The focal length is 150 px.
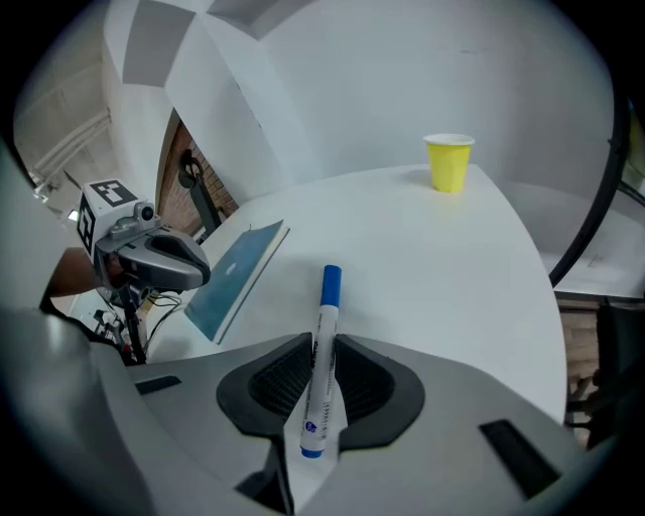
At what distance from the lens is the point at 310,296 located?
0.15 metres

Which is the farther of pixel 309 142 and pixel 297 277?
pixel 309 142

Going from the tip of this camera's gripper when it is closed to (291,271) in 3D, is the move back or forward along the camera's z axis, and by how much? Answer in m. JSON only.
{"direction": "forward", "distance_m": 0.080}

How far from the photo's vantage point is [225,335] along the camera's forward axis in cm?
15.3

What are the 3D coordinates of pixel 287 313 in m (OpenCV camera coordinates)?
(-0.037, 0.055, 0.146)

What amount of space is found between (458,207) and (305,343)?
0.758 feet

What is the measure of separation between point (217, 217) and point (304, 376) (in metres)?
0.79

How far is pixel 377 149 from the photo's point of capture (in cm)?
41.6

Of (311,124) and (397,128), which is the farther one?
(311,124)

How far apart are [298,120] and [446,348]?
662mm

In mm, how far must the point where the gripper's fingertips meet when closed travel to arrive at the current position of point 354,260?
85

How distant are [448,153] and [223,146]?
26.46 inches

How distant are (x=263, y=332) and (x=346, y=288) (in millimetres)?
94

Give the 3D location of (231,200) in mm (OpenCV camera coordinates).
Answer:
(-699, -445, 1005)

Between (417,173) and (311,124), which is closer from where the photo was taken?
(417,173)

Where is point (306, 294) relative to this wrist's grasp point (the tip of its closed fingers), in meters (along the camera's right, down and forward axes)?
(-0.011, -0.016, 0.048)

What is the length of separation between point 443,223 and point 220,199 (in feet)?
4.66

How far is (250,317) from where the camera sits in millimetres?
159

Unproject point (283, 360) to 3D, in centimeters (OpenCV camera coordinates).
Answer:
(-2.2, 5.6, 7.4)

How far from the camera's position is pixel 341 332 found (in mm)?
116

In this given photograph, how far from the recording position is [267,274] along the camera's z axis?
20.1cm

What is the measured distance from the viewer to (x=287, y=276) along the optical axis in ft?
0.60

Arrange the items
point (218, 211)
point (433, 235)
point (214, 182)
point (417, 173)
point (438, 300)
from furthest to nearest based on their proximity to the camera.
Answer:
point (218, 211) → point (214, 182) → point (417, 173) → point (433, 235) → point (438, 300)

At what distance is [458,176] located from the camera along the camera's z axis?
0.15 meters

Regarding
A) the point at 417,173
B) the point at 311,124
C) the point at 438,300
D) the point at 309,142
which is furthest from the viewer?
the point at 309,142

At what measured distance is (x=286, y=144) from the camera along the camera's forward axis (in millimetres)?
414

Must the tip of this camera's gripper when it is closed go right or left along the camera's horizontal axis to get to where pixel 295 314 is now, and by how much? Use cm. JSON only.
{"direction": "left", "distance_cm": 2.1}
